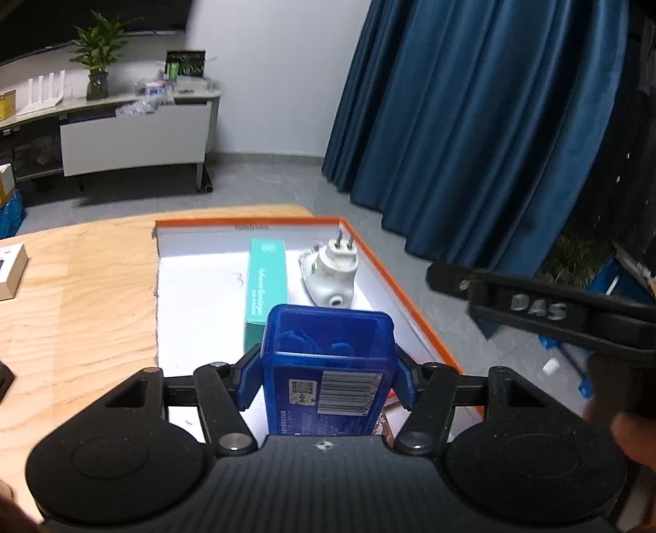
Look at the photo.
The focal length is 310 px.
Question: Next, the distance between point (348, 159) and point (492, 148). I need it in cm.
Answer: 74.9

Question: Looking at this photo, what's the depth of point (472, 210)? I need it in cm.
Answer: 99.4

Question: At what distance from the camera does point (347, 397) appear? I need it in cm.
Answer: 12.5

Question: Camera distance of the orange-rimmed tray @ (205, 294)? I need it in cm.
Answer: 28.3

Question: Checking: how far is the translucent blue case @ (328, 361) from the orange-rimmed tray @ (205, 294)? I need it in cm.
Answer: 20.5

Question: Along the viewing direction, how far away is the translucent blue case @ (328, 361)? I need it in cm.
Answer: 11.7

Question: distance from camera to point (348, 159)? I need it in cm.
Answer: 144.2

